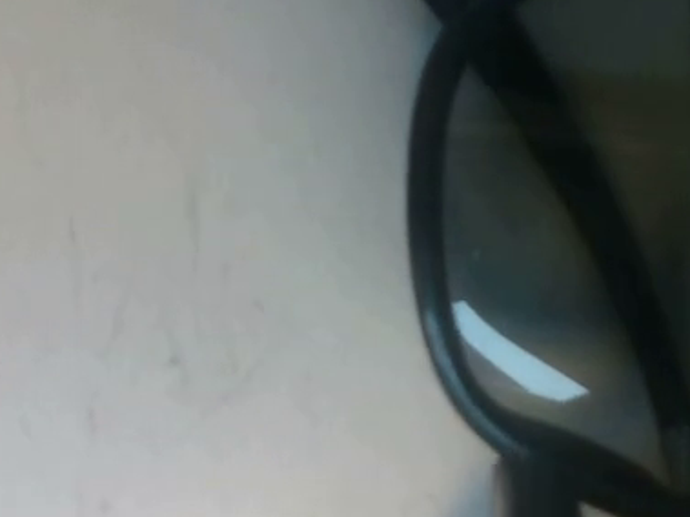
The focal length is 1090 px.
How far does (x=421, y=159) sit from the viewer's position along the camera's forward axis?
5.50 inches

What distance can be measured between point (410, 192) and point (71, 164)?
0.043 m

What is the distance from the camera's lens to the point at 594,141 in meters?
0.141

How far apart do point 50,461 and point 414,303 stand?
5.4 cm

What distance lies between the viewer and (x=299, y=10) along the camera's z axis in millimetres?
135

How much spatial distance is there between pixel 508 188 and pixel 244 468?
0.052m

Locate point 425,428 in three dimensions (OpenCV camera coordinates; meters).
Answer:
(0.011, 0.023, 0.149)

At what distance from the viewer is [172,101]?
0.137 meters

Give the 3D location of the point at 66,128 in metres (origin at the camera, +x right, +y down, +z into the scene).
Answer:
(-0.035, -0.016, 0.136)

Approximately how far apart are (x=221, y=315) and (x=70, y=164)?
2.7cm

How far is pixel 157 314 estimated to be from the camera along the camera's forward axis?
0.142 metres

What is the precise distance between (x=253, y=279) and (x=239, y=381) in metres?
0.014

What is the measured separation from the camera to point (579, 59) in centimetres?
13.9

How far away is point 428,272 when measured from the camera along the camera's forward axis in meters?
0.142

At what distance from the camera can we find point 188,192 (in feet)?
0.457

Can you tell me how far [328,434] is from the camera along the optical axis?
14.8 centimetres

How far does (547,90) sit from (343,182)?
28 mm

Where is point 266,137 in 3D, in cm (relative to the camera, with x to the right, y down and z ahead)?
(-1.0, -1.5, 13.9)
